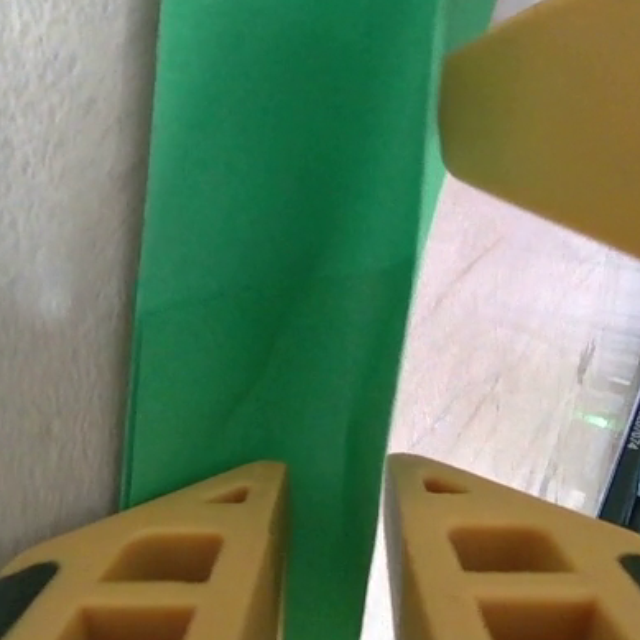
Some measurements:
Which way is the paper at pixel 282,188 from the fingertips, left or right, and how far?
=> Probably 0.7cm to the left.
Robot, how far forward along the tool axis is the paper at pixel 282,188 from your fingertips?
=> Still 1.2cm.
Work out whether, in its camera frame, the gripper shifts up or down to point straight at the paper at pixel 282,188.
=> Up, as the camera sees it.
